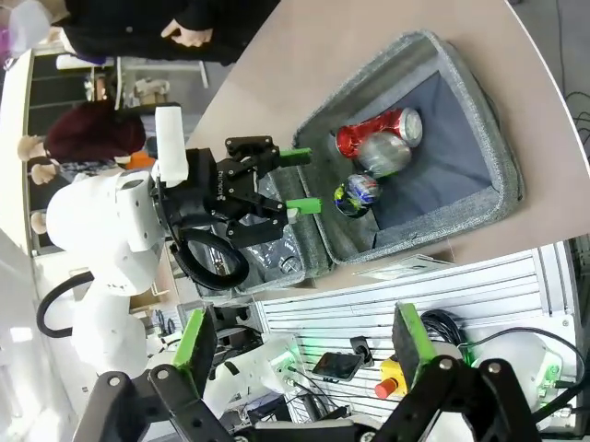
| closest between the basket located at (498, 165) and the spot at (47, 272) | the basket located at (498, 165) |
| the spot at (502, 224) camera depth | 0.36 metres |
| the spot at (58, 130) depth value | 1.63 metres |
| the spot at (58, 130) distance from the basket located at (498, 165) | 2.21 metres |
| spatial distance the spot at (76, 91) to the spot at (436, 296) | 7.23 metres |
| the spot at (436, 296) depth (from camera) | 0.60 metres |
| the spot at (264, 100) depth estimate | 0.71 metres |
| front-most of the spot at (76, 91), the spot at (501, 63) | the spot at (501, 63) |
